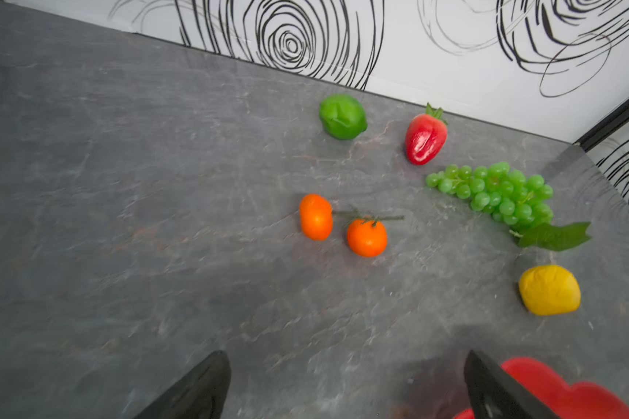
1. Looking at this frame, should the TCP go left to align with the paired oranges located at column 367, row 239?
no
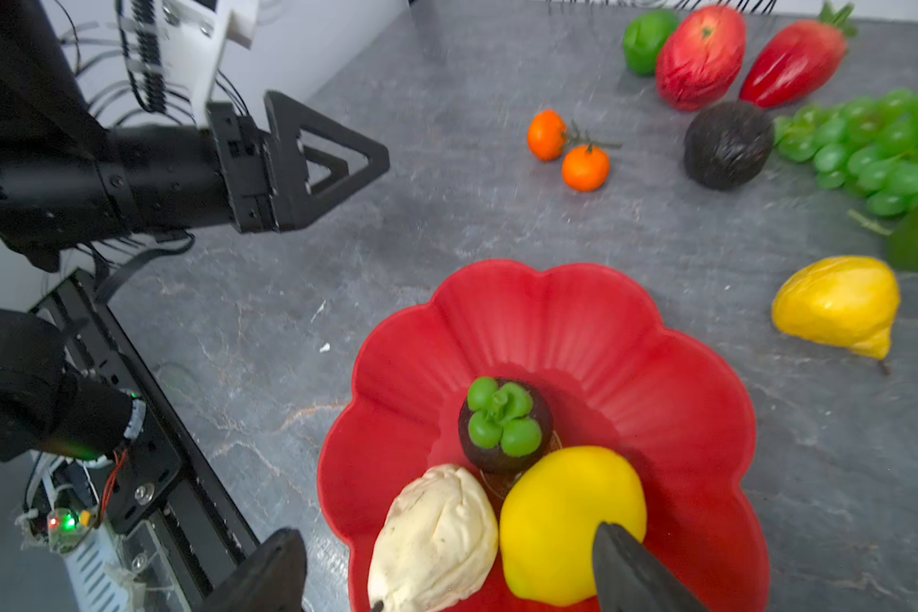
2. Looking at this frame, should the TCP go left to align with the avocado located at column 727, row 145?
no
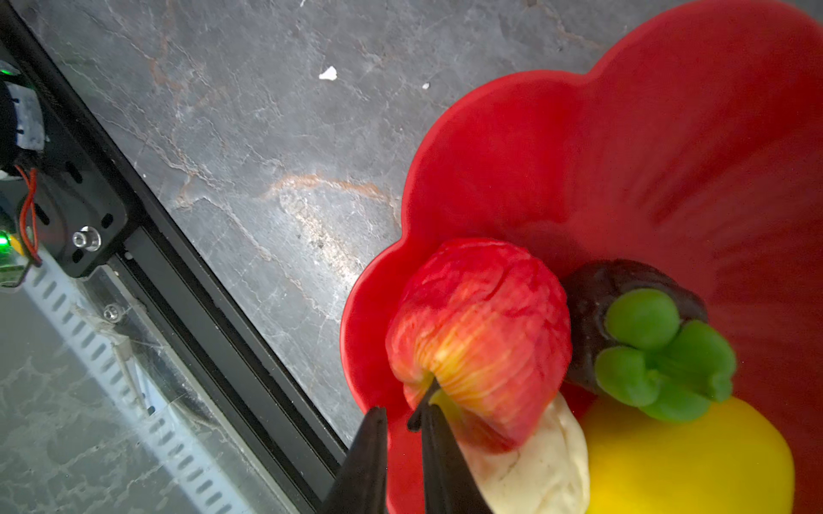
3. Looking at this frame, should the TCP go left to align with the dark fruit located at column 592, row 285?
no
